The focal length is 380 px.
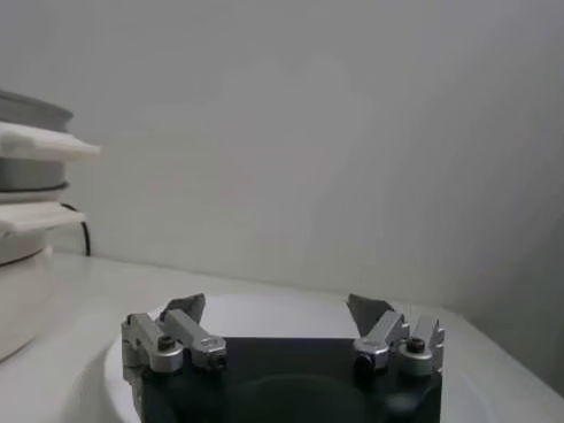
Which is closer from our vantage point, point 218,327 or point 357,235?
point 218,327

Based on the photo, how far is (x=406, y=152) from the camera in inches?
24.99

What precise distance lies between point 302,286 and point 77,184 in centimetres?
43.2

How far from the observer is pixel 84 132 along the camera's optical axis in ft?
2.043

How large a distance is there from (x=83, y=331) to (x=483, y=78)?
674 mm

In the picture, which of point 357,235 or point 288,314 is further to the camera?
point 357,235

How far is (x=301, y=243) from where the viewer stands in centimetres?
65.2

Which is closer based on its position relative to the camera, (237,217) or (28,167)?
(28,167)

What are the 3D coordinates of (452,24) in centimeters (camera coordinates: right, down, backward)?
(26.7, -29.4, -60.6)

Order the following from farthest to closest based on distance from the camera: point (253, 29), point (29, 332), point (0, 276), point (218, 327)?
point (253, 29) → point (218, 327) → point (29, 332) → point (0, 276)

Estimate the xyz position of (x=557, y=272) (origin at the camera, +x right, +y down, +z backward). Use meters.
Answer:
(0.472, 0.105, -0.669)

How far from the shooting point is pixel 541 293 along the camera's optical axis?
2.210ft

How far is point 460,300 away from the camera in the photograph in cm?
67.3

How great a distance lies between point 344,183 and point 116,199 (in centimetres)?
39.2

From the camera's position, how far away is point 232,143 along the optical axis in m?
0.626

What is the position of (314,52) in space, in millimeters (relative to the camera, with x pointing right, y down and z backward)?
(51, -256, -610)

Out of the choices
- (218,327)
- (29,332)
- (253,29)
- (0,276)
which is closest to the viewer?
(0,276)

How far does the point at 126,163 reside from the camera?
0.629 meters

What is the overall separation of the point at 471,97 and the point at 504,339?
0.426m

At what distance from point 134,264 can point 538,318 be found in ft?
2.337

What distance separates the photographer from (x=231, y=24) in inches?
23.66

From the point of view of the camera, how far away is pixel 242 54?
608 mm

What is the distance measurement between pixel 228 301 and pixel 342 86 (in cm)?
39.0
